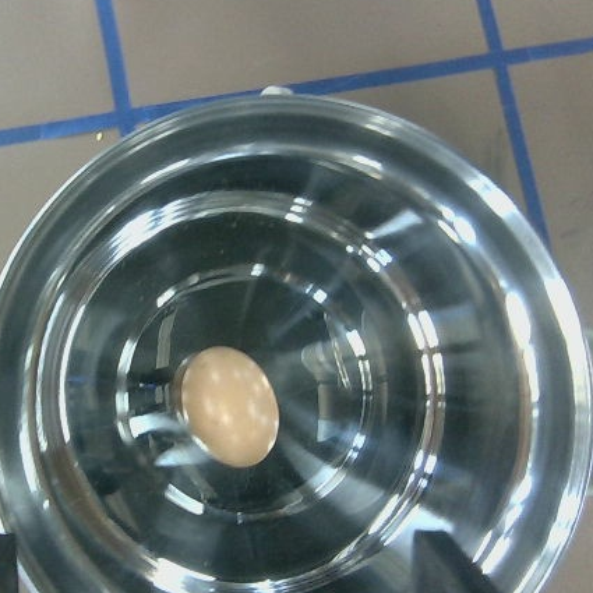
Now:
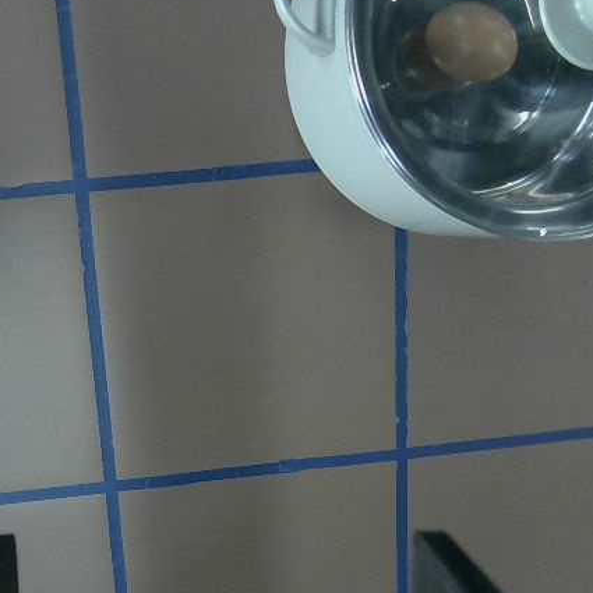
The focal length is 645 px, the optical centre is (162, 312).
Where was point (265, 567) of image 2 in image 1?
out of view
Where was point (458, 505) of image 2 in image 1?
out of view
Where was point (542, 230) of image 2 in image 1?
out of view
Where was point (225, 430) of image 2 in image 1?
out of view
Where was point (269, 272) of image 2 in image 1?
out of view
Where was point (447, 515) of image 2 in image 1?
out of view
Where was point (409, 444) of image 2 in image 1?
out of view
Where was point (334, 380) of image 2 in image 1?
out of view
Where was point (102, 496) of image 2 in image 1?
out of view
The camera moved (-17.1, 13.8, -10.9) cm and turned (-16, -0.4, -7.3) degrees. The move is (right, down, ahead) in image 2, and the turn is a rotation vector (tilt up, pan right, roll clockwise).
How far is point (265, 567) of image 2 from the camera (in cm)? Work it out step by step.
Same point in image 1: out of view, so can't triangulate
Estimated depth ≈ 54.1 cm
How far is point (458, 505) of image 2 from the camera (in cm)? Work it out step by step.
Same point in image 1: out of view, so can't triangulate
Estimated depth ≈ 54.2 cm
